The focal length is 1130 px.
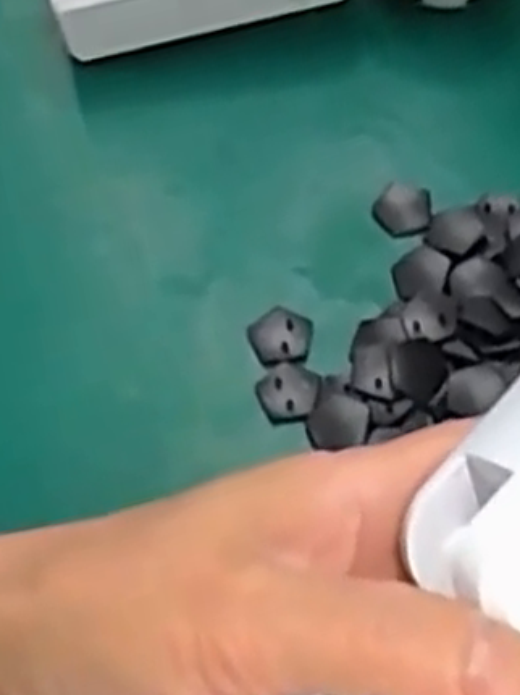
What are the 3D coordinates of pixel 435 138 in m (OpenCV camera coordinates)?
(0.061, -0.073, 0.388)

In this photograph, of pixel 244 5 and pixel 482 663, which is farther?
pixel 244 5

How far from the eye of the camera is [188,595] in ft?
0.657

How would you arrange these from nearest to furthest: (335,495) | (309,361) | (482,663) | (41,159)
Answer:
(482,663) < (335,495) < (309,361) < (41,159)

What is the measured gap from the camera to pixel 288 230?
0.369 meters

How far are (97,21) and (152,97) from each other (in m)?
0.031

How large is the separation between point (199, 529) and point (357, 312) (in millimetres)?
150

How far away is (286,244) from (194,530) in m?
0.167

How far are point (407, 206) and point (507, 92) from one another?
6.6cm

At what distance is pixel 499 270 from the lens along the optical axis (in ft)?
1.152

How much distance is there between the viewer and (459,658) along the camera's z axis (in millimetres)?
188

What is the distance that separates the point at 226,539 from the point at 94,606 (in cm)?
2.6

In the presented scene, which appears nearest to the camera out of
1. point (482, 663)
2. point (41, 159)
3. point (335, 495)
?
point (482, 663)

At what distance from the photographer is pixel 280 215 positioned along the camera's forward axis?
0.373 metres

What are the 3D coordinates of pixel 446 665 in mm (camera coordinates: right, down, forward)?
(31, 53, 187)

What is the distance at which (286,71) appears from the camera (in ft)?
1.336

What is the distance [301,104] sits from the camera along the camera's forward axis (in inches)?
15.78

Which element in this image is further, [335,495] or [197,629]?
[335,495]

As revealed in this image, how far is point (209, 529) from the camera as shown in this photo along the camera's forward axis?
213mm

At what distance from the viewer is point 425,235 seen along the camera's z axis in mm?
363

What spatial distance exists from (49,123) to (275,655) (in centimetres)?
25.3

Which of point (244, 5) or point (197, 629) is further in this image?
point (244, 5)

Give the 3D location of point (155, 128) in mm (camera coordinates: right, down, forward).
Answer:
(-35, -74, 390)
